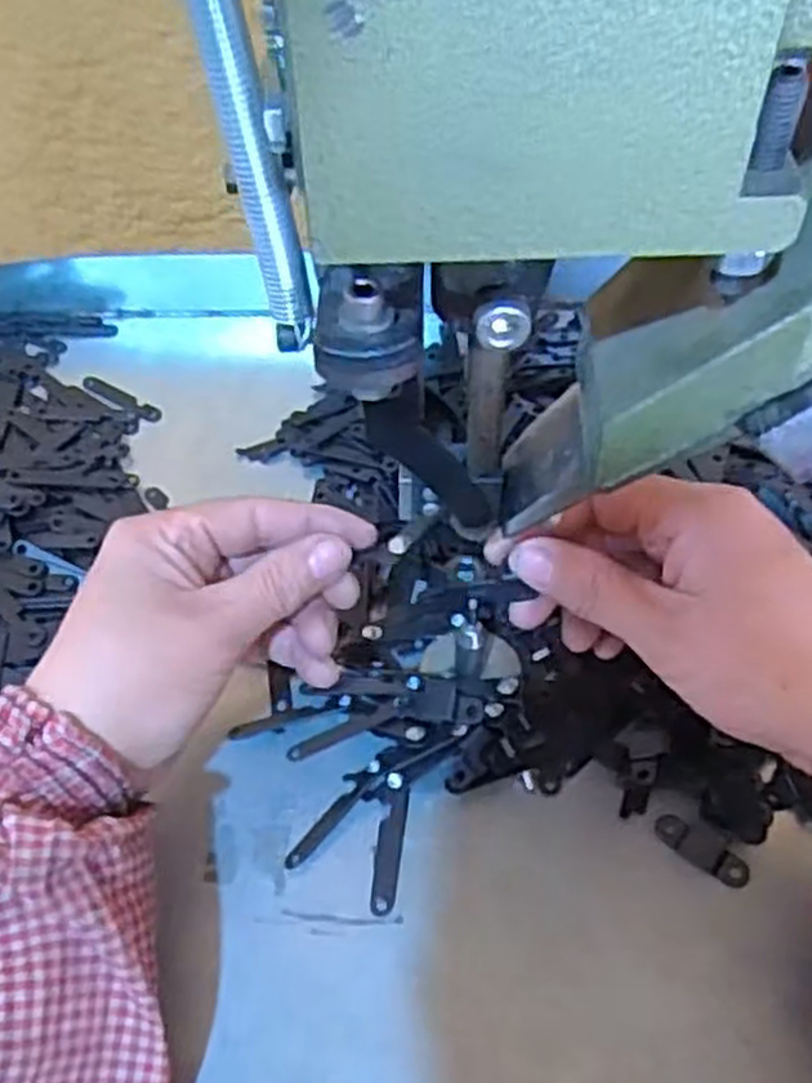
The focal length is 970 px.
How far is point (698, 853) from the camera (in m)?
0.35
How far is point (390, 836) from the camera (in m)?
0.35
